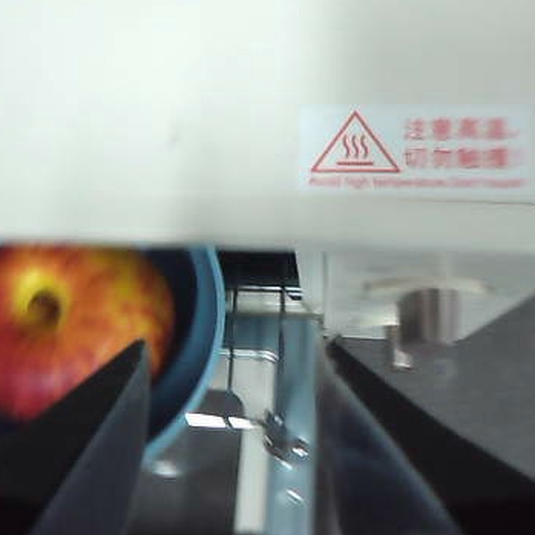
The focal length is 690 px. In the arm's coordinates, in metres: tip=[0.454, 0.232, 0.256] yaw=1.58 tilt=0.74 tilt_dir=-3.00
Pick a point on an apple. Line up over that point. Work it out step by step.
Apple: pixel (49, 311)
Where the gripper would land: (282, 430)
Offset right in the picture ≈ -0.071 m
Offset up in the picture ≈ 0.030 m
Picture right, in the arm's axes = (cos(yaw), sin(yaw)) = (cos(1.58), sin(1.58)) = (-0.009, 1.000)
Picture up, in the arm's axes = (-sin(yaw), cos(yaw)) = (-1.000, -0.009)
Move = offset right × picture right + offset up × picture up = -0.071 × (-0.009, 1.000) + 0.030 × (-1.000, -0.009) = (-0.029, -0.071) m
Target = tip + move = (0.454, 0.232) + (-0.029, -0.071) = (0.425, 0.161) m
Length of the move = √((-0.029)² + (-0.071)²) = 0.077 m
Lined up already (within 0.02 m)? 0.077 ≥ 0.02, so no
